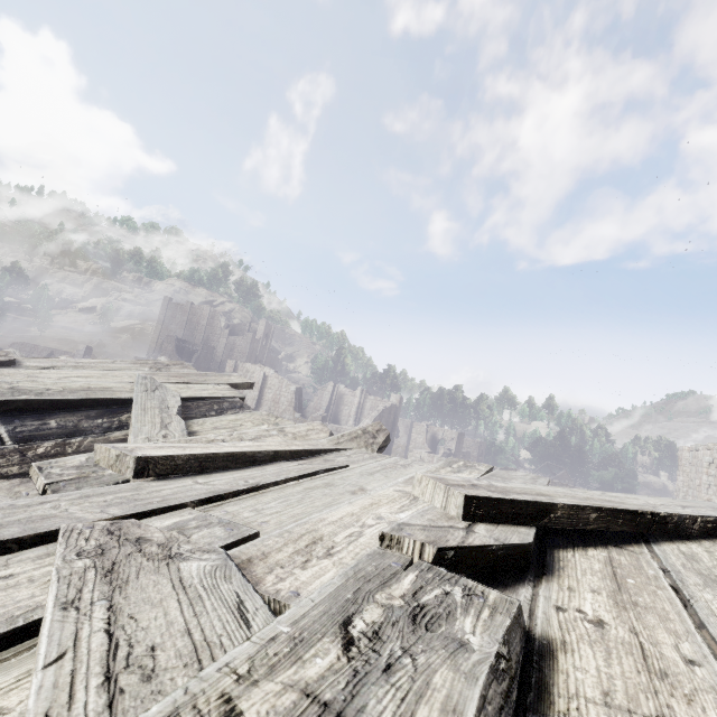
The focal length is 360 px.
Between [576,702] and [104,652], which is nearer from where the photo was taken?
[104,652]

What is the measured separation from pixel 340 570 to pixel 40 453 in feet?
11.4

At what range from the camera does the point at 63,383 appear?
4.46 m

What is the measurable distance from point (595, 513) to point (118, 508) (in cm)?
275

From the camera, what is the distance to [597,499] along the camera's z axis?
2.52 metres

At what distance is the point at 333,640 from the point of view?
914 millimetres

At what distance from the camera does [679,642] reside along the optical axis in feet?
4.29

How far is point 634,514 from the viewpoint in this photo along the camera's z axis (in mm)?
2307

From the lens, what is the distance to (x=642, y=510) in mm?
2334

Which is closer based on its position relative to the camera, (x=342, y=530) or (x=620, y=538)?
(x=342, y=530)

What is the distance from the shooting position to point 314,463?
3.62 metres

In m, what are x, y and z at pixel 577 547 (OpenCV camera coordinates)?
(1.31, 1.13, 2.14)

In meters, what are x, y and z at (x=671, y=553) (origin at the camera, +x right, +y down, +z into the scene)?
(1.91, 1.19, 2.18)

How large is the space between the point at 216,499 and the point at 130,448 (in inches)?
36.4

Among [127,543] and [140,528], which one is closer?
[127,543]

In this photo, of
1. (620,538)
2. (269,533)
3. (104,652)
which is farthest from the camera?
(620,538)

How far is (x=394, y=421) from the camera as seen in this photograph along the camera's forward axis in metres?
45.0

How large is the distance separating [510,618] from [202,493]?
6.21 feet

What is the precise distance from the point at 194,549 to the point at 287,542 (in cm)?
44

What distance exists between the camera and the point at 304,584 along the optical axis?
4.42 ft

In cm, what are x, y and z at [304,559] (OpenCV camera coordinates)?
(-24, 88, 157)

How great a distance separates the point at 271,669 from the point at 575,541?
215cm

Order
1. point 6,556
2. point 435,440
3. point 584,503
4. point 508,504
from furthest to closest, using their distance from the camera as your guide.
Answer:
point 435,440
point 584,503
point 508,504
point 6,556
